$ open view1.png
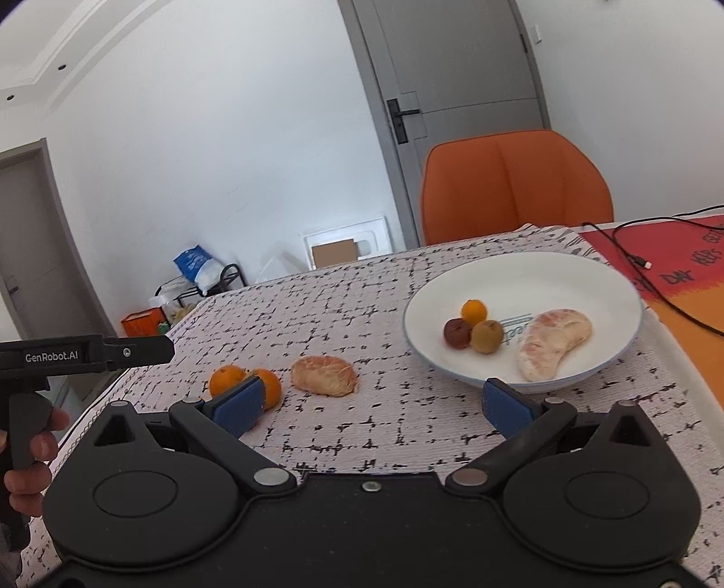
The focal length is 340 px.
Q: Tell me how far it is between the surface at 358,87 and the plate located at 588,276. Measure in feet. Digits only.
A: 5.2
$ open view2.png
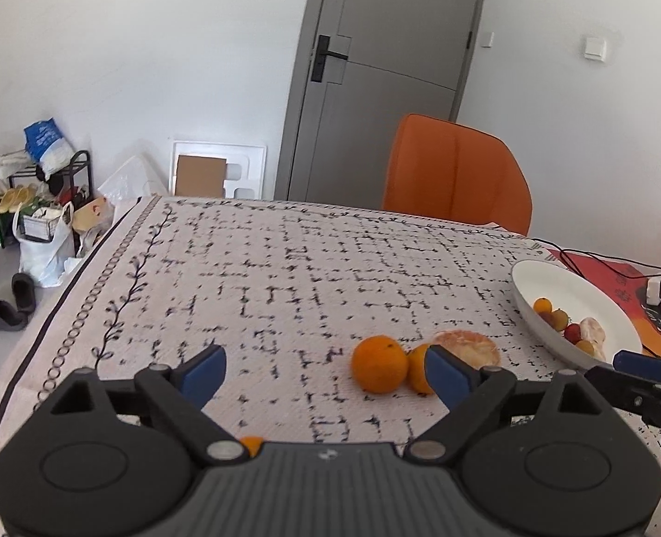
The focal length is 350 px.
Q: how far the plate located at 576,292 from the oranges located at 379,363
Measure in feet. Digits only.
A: 1.2
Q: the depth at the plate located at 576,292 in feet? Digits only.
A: 1.3
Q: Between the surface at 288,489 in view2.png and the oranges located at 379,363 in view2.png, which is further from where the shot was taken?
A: oranges located at 379,363 in view2.png
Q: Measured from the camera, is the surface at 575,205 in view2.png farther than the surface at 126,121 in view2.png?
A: no
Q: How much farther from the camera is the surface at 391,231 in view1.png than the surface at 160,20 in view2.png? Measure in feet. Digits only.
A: 2.1
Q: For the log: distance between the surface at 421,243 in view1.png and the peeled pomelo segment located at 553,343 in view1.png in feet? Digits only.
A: 5.2
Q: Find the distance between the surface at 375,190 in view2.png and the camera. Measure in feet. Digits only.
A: 6.0
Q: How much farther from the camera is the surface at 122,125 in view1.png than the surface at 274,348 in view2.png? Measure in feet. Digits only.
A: 4.5
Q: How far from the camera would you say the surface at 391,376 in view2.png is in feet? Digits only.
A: 0.7
